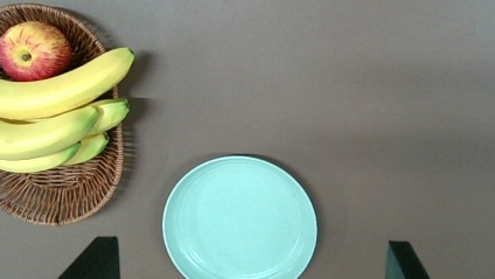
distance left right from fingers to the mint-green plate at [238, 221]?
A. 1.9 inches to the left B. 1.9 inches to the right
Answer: A
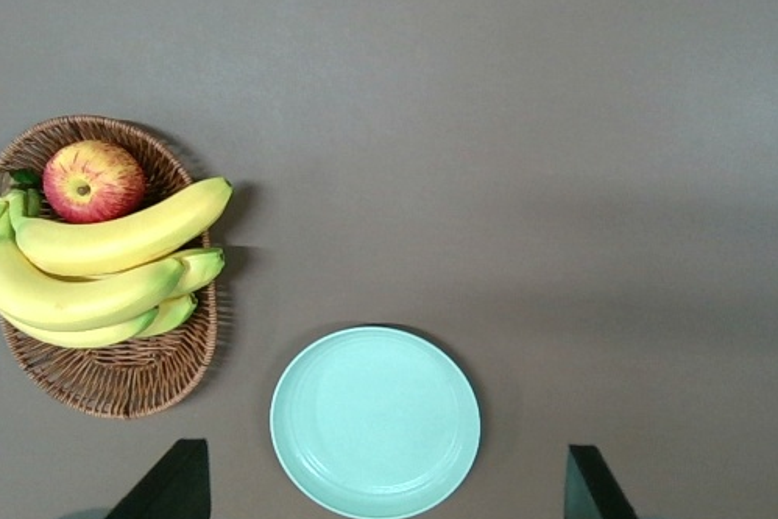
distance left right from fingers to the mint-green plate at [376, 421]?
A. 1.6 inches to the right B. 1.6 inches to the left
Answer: B
